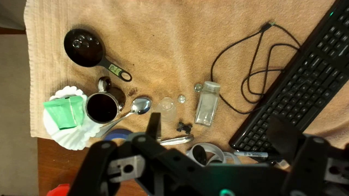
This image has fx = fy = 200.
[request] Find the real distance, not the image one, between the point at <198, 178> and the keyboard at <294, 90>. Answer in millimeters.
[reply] 486 mm
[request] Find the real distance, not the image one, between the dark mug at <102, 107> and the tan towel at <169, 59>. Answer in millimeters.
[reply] 194 mm
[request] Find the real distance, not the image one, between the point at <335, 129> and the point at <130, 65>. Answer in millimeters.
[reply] 541 mm
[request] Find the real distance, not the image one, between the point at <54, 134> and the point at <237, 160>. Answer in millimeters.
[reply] 487 mm
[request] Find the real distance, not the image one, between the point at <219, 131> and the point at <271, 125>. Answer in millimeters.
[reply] 384 mm
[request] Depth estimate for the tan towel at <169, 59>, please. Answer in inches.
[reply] 19.2 in
